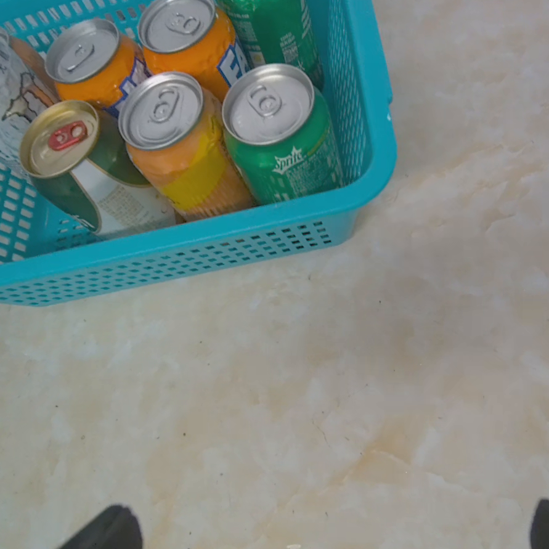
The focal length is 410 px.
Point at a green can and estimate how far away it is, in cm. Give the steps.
Pixel: (281, 140)
Endpoints: (226, 145), (330, 119)
Size in pixels = √((330 - 226)² + (145 - 119)²) = 107 px
Real size ≈ 6.1 cm
Distance from the camera = focal length × real size / size in pixels = 410 × 6.1 / 107 = 23.4 cm
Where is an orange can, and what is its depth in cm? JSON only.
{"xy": [187, 29], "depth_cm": 26.4}
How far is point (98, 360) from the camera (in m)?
0.324
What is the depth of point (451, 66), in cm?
36.7
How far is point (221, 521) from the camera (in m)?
0.268
